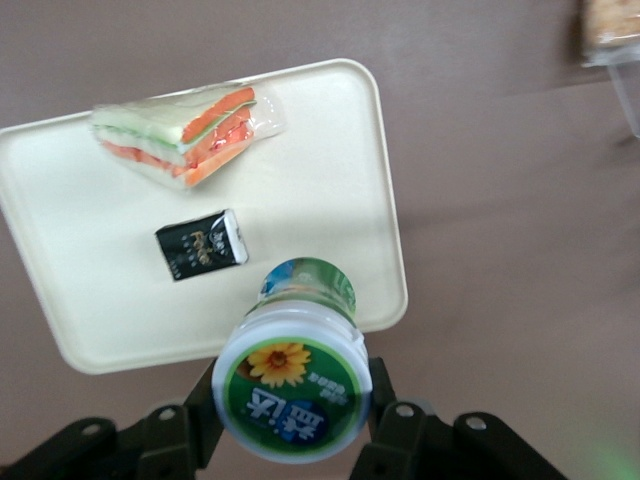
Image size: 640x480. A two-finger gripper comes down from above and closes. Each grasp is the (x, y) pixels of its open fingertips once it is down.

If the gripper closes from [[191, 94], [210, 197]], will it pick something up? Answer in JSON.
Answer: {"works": true}

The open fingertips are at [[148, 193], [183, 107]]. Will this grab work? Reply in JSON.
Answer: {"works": false, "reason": "slips"}

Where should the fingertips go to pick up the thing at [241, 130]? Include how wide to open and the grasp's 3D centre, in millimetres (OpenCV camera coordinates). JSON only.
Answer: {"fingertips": [[147, 103], [182, 196]], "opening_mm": 74, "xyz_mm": [-124, -70, 300]}

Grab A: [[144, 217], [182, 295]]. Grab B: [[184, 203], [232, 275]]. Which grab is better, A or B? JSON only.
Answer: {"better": "B", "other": "slips"}

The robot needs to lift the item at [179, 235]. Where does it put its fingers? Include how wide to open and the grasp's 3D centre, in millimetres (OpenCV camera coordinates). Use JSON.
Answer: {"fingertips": [[171, 213], [244, 268]], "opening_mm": 90, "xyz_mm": [-117, 1, 388]}

